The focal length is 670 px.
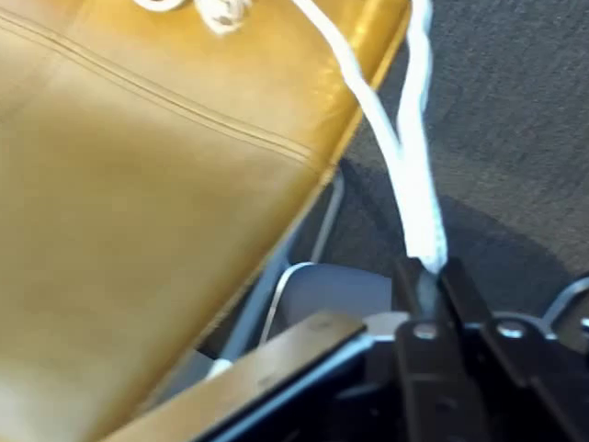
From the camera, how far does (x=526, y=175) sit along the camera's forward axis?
47.52 inches

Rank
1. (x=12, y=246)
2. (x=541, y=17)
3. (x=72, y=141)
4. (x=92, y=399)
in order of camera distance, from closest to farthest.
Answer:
(x=92, y=399) → (x=12, y=246) → (x=72, y=141) → (x=541, y=17)

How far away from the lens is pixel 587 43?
1095 mm

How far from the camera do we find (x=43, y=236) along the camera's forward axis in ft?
1.22

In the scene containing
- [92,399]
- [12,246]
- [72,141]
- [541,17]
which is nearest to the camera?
[92,399]

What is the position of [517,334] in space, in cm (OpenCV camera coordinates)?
(4.2, 2.1, 12.6)

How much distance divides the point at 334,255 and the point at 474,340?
1.18 metres

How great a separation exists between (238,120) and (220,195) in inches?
2.31

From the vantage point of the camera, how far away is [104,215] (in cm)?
39.3

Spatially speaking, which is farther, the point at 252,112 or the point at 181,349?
the point at 252,112

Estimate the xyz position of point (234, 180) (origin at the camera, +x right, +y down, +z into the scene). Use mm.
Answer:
(-37, -25, 426)

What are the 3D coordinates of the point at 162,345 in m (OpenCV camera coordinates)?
(-0.067, 0.063, 0.345)

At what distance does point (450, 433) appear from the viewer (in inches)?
3.52

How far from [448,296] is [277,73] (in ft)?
1.05

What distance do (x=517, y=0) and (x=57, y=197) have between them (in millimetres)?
932

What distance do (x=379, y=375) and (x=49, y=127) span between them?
361 mm

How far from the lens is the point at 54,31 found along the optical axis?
471 mm

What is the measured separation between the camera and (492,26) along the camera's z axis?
3.688 feet

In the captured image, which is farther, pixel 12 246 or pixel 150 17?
pixel 150 17

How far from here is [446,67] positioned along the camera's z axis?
1170 mm

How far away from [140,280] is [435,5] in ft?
3.01

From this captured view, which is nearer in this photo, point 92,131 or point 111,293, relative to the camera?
point 111,293

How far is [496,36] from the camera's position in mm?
1129
